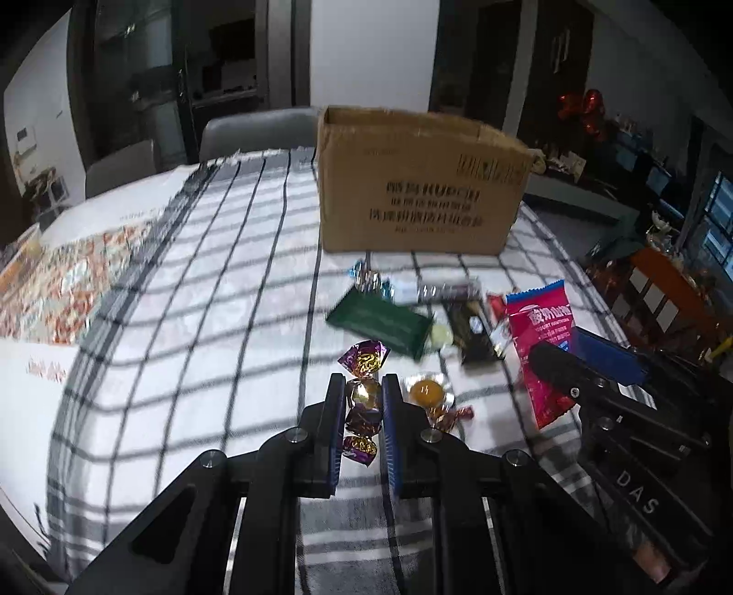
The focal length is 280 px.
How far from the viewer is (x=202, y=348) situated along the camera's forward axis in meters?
0.237

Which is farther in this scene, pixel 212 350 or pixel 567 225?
pixel 567 225

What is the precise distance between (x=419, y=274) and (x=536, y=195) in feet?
7.631

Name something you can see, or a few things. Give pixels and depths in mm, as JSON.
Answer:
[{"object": "dark bar", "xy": [474, 334], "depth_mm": 245}, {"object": "checked tablecloth", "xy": [206, 284], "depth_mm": 293}, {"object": "green packet", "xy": [380, 321], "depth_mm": 255}, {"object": "orange jelly cup", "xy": [426, 392], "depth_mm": 209}, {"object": "open cardboard box", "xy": [422, 192], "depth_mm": 272}]

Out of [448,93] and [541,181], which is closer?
[541,181]

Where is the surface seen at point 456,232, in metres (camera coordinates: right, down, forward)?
(0.111, -0.094, 0.314)

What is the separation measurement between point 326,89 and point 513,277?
131.6cm

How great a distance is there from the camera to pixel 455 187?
0.872 ft

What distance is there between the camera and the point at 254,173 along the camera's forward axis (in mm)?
518

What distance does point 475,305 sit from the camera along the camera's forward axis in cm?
27.4

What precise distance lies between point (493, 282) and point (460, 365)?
0.435 ft

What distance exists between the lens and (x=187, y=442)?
17.7cm

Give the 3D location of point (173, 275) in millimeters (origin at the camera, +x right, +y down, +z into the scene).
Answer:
(-244, -47, 303)

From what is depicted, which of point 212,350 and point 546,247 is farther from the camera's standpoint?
point 546,247

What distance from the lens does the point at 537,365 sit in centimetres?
12.0

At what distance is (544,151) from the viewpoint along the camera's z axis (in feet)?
6.156

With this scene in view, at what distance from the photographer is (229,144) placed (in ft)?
2.019

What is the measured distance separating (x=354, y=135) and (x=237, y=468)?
0.849 feet
